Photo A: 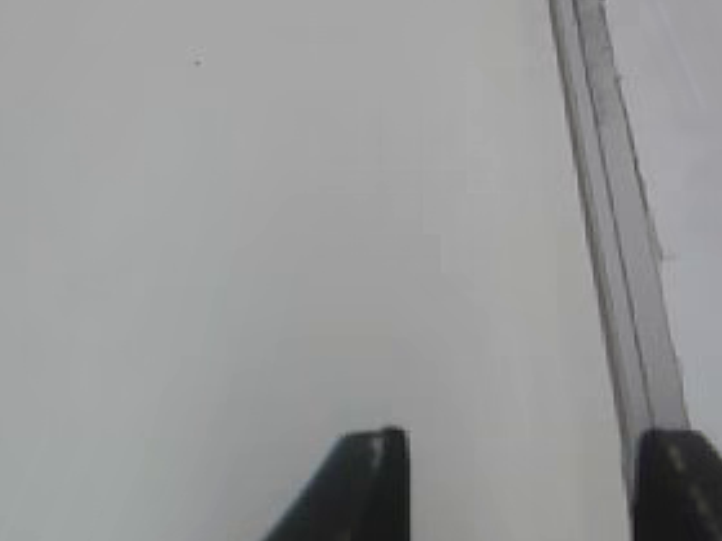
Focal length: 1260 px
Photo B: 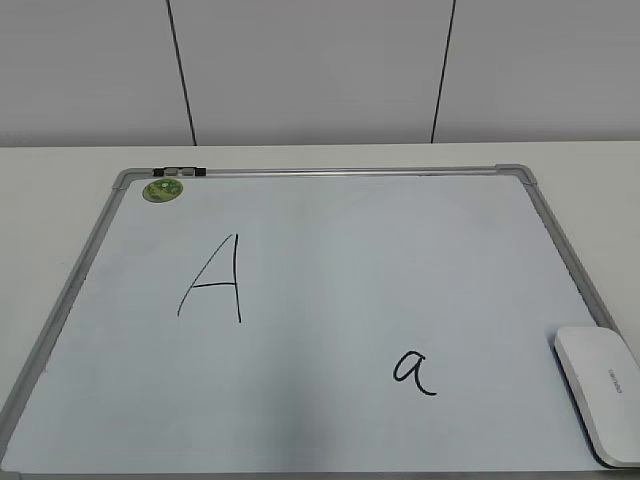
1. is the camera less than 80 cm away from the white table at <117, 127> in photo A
yes
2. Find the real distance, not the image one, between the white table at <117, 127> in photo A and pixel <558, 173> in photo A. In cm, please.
16.3 cm
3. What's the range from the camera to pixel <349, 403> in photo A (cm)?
38.9 cm
